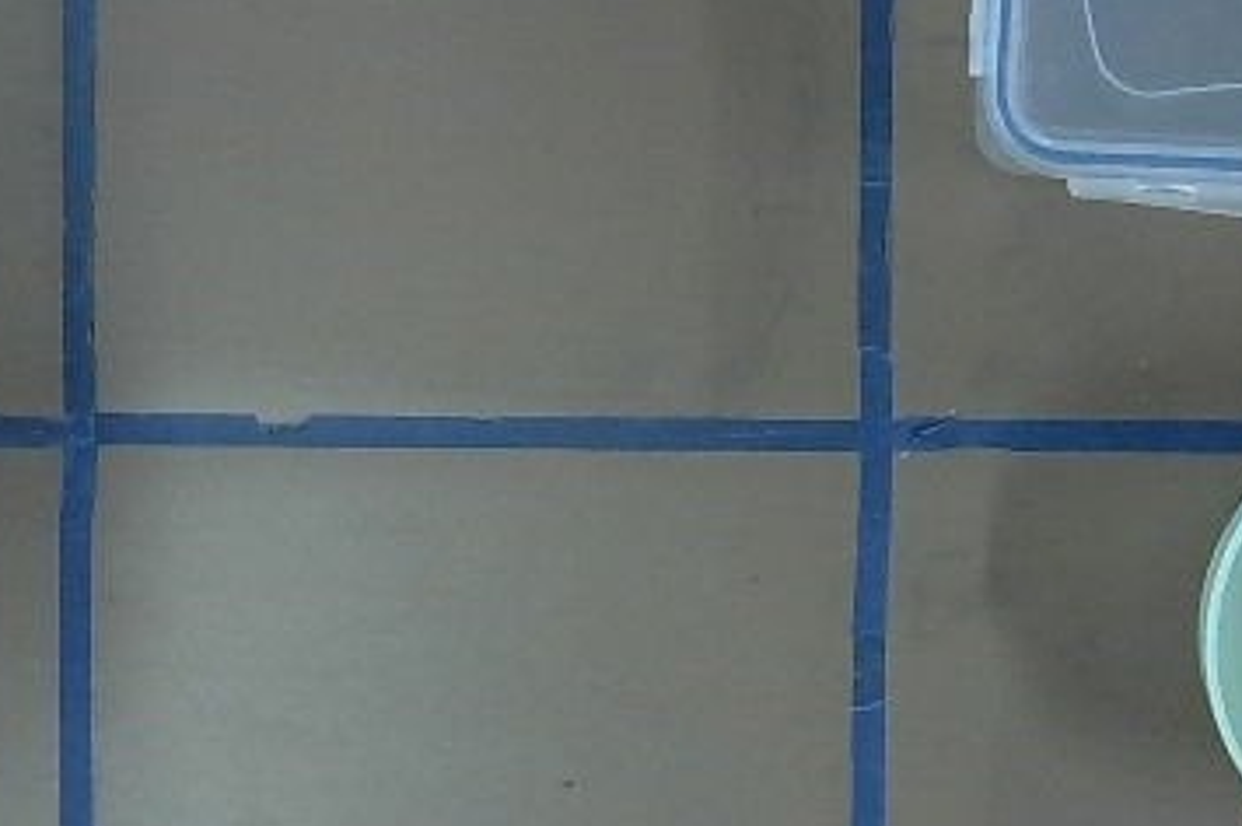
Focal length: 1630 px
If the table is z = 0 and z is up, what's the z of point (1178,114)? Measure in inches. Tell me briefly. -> It's 3.0 inches up.
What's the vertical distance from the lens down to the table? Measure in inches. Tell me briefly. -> The camera is at 19.5 inches.
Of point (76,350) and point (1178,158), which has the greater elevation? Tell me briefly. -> It's point (1178,158).
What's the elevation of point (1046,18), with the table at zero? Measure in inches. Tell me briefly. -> It's 3.0 inches up.
